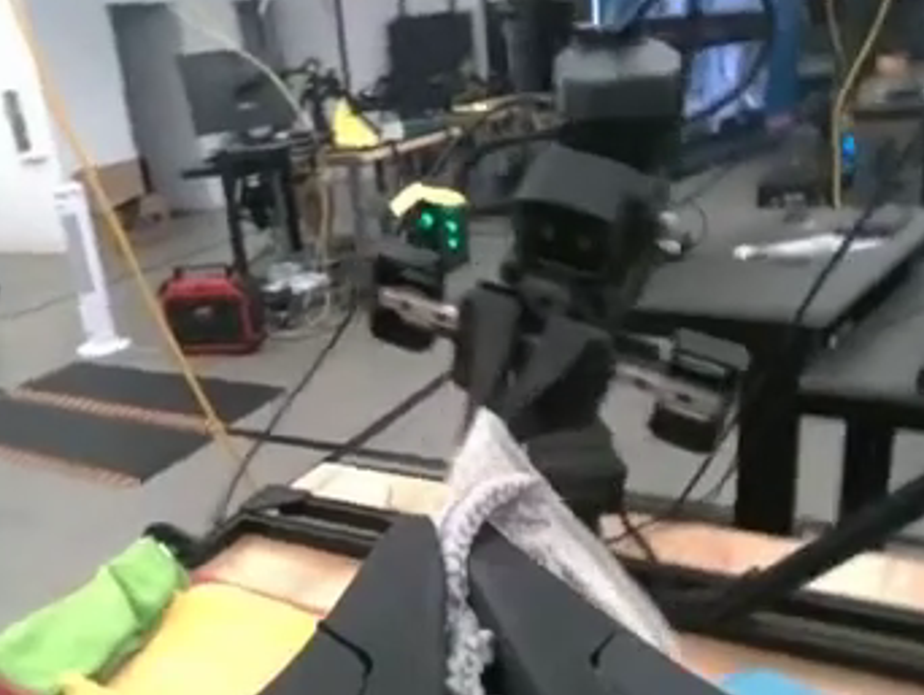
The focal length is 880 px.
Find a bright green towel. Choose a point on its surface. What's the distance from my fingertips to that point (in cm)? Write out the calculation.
Where the fingertips would meet: at (444, 563), depth ≈ 11.0 cm
Bright green towel: at (82, 634), depth ≈ 72.1 cm
Forward = object depth - fingertip depth = 72.1 - 11.0 = 61.1 cm
Right of the fingertips ≈ -24.2 cm
Down from the fingertips ≈ 16.6 cm
Straight-line distance = √(forward² + right² + down²) = √(61.1² + (-24.2)² + 16.6²) = 67.8 cm
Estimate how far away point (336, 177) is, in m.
4.849
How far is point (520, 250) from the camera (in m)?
0.419
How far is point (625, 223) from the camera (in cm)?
38.5
